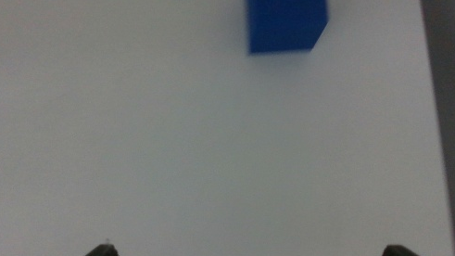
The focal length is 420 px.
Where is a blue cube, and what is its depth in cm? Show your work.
Position in the image: (286, 20)
Edge pixels: (249, 26), (326, 22)
Size in pixels = √((326 - 249)² + (26 - 22)²) = 77 px
True size ≈ 5.0 cm
Distance = focal length × true size / size in pixels = 420 × 5.0 / 77 = 27.3 cm
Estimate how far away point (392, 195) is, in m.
0.328
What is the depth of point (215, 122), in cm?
32.2
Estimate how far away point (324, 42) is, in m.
0.329
